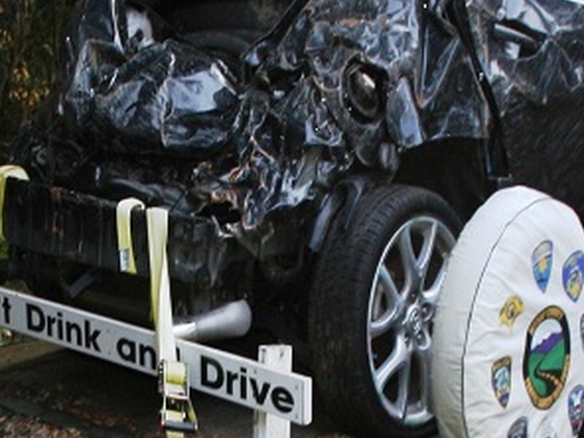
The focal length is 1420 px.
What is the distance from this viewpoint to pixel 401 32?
4.73 meters

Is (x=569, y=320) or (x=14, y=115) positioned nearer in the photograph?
(x=569, y=320)

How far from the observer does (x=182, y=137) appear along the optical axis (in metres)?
4.59

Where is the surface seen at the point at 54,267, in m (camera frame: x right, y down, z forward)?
(-0.82, 0.17, 4.84)

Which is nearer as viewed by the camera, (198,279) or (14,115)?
(198,279)

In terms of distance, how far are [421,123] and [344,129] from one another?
0.34 metres

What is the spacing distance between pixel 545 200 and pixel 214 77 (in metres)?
1.15

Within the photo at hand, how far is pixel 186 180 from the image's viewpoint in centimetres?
457

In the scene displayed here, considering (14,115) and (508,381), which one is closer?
(508,381)

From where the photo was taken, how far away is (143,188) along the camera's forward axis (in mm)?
4561

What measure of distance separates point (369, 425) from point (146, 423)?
70cm

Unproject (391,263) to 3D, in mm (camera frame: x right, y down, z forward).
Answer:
(316, 141, 4613)

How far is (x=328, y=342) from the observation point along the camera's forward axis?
436 cm

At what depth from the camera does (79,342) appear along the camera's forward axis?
4.27 metres

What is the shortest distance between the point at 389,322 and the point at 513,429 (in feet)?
1.79

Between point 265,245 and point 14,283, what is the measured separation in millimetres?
1634

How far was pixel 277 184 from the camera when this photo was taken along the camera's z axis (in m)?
4.42

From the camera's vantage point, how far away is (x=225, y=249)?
4266 mm

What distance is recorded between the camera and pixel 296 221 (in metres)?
4.43

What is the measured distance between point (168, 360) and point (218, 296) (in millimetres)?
656

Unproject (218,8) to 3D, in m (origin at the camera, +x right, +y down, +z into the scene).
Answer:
(-0.28, -0.81, 5.43)
